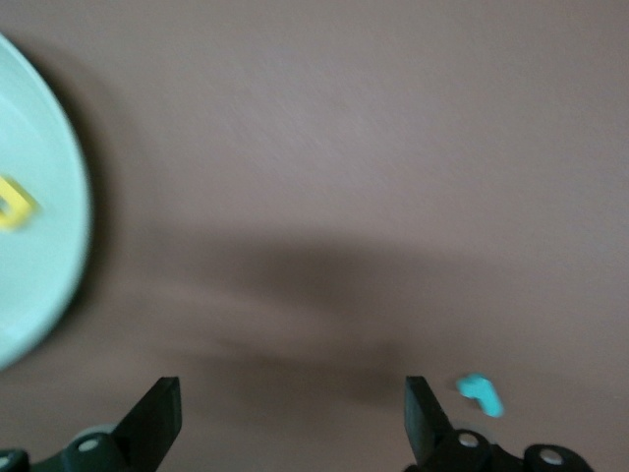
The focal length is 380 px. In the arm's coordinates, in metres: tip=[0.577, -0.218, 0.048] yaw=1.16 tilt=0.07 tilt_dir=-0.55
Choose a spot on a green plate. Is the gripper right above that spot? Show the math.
Green plate: at (44, 250)
Where the gripper would land: (300, 330)
Offset right in the picture ~ -0.138 m
Offset up in the picture ~ 0.052 m
Picture right, in the arm's axes = (cos(yaw), sin(yaw)) = (cos(1.16), sin(1.16)) = (0.399, 0.917)
Picture up, in the arm's axes = (-sin(yaw), cos(yaw)) = (-0.917, 0.399)
Move = offset right * picture right + offset up * picture up = -0.138 * (0.399, 0.917) + 0.052 * (-0.917, 0.399) = (-0.103, -0.106) m
Target = tip + move = (0.577, -0.218) + (-0.103, -0.106) = (0.474, -0.324) m
Distance to move = sqrt((-0.103)**2 + (-0.106)**2) = 0.148 m
Lined up (within 0.02 m)? 0.148 >= 0.02, so no
